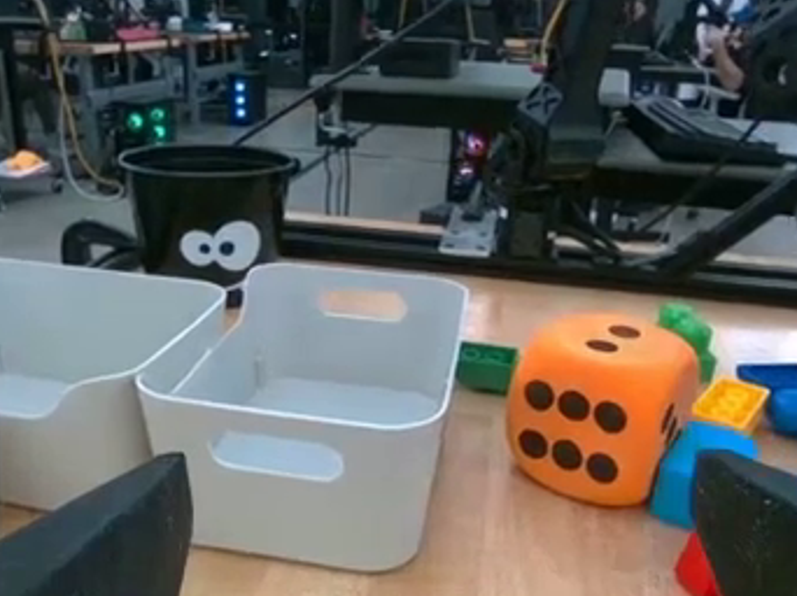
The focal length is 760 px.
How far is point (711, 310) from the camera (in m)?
0.673
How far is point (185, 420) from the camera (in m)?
0.323
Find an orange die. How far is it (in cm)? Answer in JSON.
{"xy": [602, 394], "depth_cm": 37.6}
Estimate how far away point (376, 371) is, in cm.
49.7
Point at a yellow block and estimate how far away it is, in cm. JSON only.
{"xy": [730, 403], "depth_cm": 44.3}
